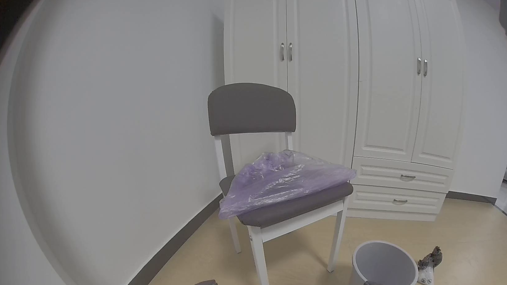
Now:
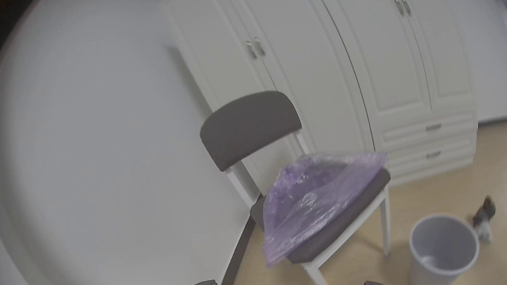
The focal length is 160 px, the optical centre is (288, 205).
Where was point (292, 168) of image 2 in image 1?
[273, 157]
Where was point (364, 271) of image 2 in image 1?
[304, 279]
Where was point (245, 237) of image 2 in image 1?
[202, 215]
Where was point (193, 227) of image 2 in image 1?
[159, 181]
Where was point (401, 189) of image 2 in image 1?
[360, 221]
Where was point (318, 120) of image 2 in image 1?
[310, 134]
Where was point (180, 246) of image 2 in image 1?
[139, 191]
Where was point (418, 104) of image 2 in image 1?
[401, 153]
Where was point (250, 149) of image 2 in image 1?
[244, 127]
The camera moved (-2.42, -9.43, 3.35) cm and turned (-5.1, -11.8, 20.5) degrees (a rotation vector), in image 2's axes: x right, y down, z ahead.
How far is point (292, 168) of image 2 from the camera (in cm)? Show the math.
In image 1: (273, 157)
Lens distortion: small
With the camera's turn undone = (273, 157) rotated by (5.1, 11.8, -20.5) degrees = (287, 144)
Disparity in y = 144 − 168 = -24 px
Pixels from centre = 144 − 205 = -61 px
Depth = (focal length × move down − pixels from centre × move ahead) ÷ disparity = (160 × (-9.43) − (-61) × 3.35) ÷ (-24) = (-1508.8 − (-204.35)) ÷ (-24) = -1304.45 ÷ (-24) = 54.4 cm
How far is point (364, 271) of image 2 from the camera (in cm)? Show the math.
In image 1: (304, 279)
Lens distortion: too large to triangulate
Depth by eye ≈ 64.2 cm
